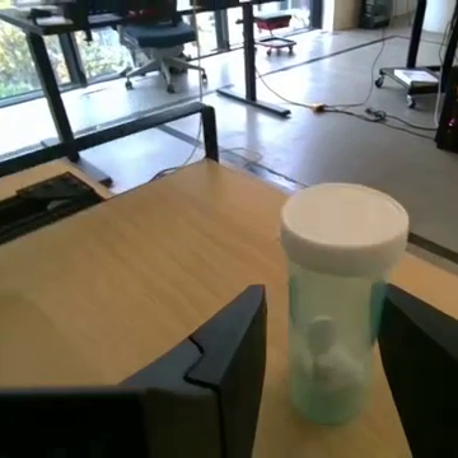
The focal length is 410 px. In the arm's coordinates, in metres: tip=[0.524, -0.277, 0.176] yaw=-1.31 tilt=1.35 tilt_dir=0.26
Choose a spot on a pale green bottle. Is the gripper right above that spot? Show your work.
Pale green bottle: pixel (341, 299)
Spot straight below the gripper: (328, 299)
Offset right in the picture ≈ 0.000 m
Offset up in the picture ≈ -0.018 m
Picture right, in the arm's axes = (cos(yaw), sin(yaw)) = (cos(-1.31), sin(-1.31)) = (0.258, -0.966)
Picture up, in the arm's axes = (-sin(yaw), cos(yaw)) = (0.966, 0.258)
Move = offset right × picture right + offset up × picture up = 0.000 × (0.258, -0.966) + (-0.018) × (0.966, 0.258) = (-0.017, -0.005) m
New position = tip + move = (0.524, -0.277) + (-0.017, -0.005) = (0.507, -0.282) m
Distance to move = √((-0.017)² + (-0.005)²) = 0.018 m
Lined up (within 0.02 m)? 0.018 < 0.02, so yes
